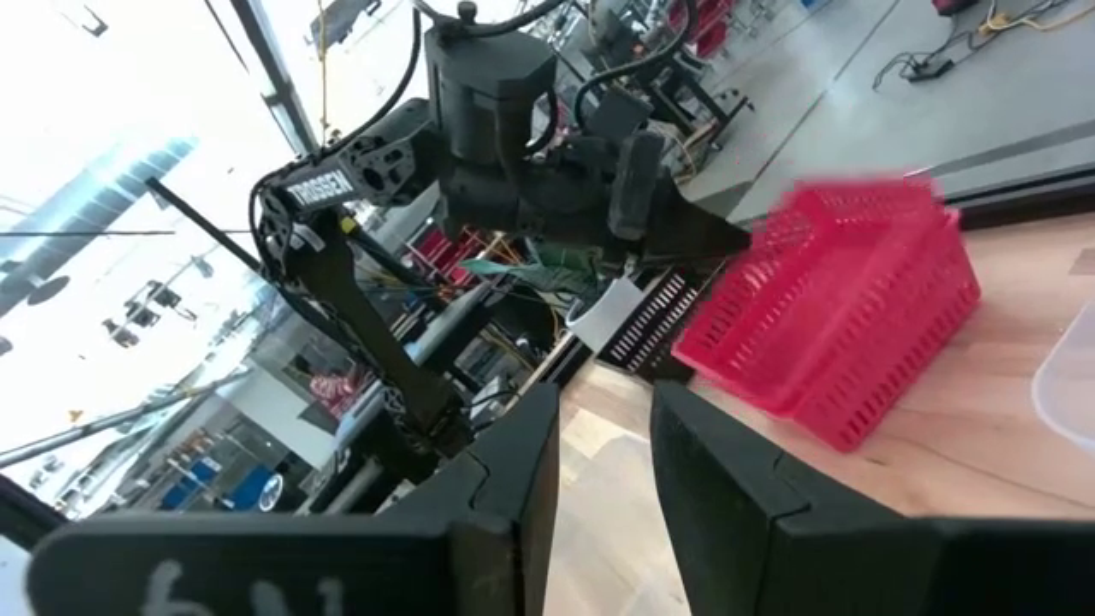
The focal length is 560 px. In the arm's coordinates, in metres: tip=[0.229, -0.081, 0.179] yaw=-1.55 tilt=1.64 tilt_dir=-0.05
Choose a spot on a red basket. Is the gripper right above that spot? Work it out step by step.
Red basket: pixel (864, 313)
Spot straight below the gripper: below the image
Gap right in the image ≈ 0.086 m
Gap up in the image ≈ 0.183 m
Image right, in the arm's axes = (cos(yaw), sin(yaw)) = (cos(-1.55), sin(-1.55)) = (0.021, -1.000)
Image up, in the arm's axes = (-sin(yaw), cos(yaw)) = (1.000, 0.021)
Move = gap right * image right + gap up * image up = 0.086 * (0.021, -1.000) + 0.183 * (1.000, 0.021) = (0.185, -0.082) m
New position = tip + move = (0.229, -0.081) + (0.185, -0.082) = (0.414, -0.163) m
Distance to move = sqrt(0.185^2 + (-0.082)^2) = 0.202 m
Lined up (within 0.02 m)? 0.202 >= 0.02, so no
